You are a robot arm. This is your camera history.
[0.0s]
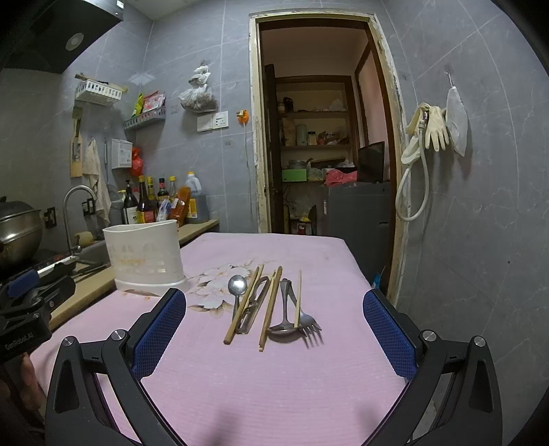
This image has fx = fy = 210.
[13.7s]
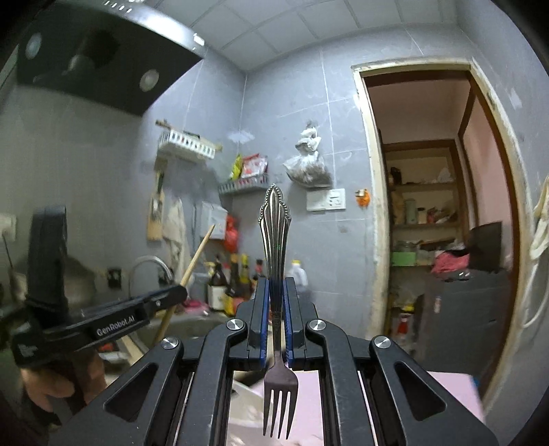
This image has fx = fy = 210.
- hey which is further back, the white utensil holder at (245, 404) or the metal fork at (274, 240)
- The white utensil holder.
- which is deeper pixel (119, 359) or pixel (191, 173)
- Pixel (191, 173).
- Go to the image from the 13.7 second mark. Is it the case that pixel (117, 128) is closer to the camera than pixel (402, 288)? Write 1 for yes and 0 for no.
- 1
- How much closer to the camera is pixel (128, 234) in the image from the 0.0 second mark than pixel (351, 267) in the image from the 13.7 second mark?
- 47.4 centimetres.
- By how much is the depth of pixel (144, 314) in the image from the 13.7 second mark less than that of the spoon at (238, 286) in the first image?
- 23.8 centimetres.
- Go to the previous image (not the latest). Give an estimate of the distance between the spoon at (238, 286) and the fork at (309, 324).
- 15.6 centimetres.
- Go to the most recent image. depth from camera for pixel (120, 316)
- 10.3 centimetres.
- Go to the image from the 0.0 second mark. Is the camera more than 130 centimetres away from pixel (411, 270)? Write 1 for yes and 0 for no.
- 0
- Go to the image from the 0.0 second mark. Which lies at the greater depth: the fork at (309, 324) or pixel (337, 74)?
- Pixel (337, 74).
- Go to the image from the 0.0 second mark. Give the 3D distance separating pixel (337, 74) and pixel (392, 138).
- 151.8 centimetres.
